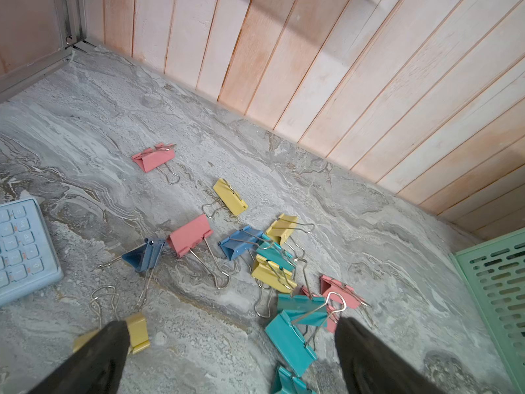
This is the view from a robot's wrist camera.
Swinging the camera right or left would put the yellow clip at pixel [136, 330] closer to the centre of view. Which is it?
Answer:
left
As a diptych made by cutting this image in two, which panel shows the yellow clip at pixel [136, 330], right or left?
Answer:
left
